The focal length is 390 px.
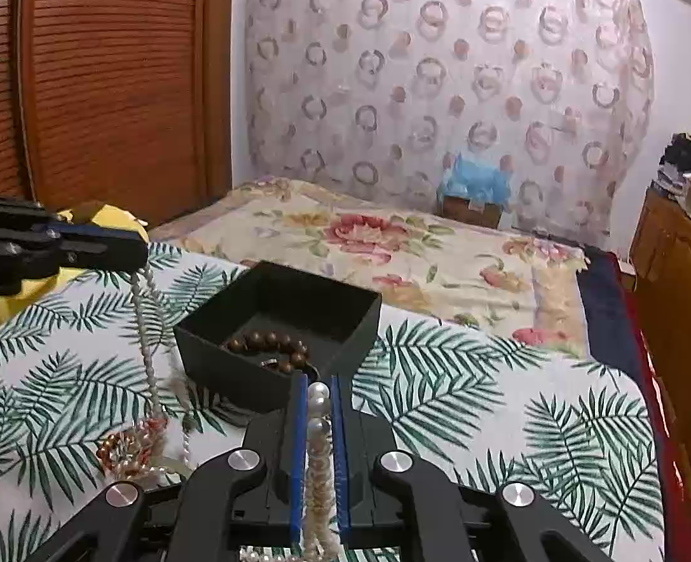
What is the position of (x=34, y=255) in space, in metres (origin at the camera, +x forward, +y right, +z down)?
(0.117, -0.121, -0.011)

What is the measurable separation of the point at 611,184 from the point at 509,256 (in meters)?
1.097

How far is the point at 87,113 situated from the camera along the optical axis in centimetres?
83.2

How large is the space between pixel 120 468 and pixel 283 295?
22.3 centimetres

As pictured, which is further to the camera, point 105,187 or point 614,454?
point 105,187

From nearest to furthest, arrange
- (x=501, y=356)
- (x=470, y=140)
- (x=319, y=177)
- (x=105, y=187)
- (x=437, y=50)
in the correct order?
(x=501, y=356) < (x=105, y=187) < (x=437, y=50) < (x=470, y=140) < (x=319, y=177)

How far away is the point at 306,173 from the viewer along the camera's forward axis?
2.311m

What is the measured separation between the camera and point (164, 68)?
1.059 meters

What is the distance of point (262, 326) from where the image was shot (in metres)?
0.382

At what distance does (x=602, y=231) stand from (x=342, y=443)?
7.415 feet

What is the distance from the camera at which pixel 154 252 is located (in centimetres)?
50.5

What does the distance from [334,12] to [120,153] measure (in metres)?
1.499

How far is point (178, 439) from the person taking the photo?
0.242 m

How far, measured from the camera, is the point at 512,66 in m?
1.667

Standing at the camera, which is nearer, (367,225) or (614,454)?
(614,454)

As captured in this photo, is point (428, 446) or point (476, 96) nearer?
point (428, 446)

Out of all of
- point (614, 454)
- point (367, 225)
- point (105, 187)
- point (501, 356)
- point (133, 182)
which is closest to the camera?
point (614, 454)

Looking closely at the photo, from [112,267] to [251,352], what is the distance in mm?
198

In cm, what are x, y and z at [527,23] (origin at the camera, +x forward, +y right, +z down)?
(152.0, 95.2, -130.1)

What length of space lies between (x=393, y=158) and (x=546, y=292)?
1.318 m

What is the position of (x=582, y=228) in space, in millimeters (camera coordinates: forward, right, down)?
(1846, 1298, -290)

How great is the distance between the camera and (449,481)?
7.2 cm

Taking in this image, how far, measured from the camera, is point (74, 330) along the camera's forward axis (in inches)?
13.74
